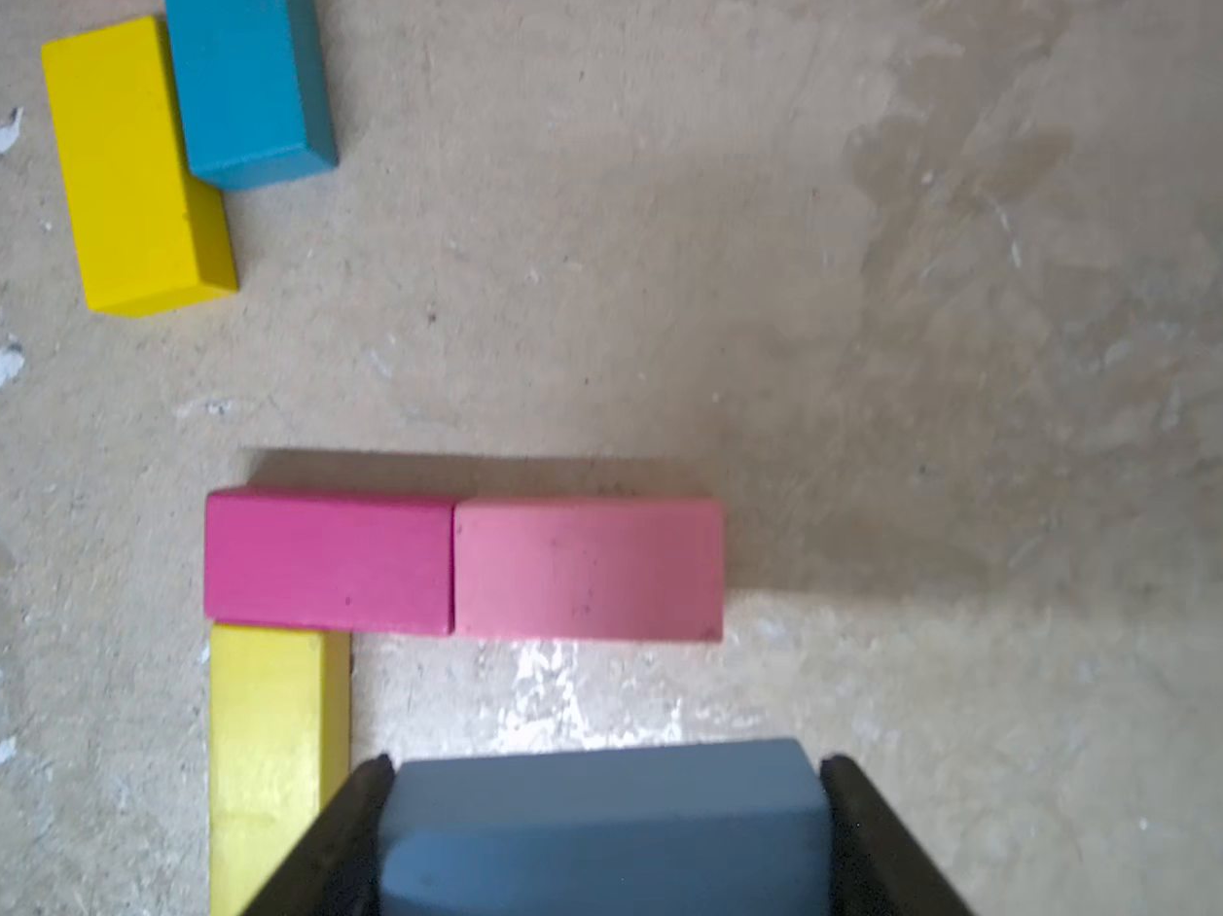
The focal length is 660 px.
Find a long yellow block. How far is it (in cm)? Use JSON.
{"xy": [144, 213], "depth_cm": 15.3}
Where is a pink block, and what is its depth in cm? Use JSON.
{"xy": [593, 569], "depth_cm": 14.5}
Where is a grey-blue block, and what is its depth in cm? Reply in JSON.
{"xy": [612, 877], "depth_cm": 8.2}
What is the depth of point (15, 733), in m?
0.178
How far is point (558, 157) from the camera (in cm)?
15.9
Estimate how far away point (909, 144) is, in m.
0.151
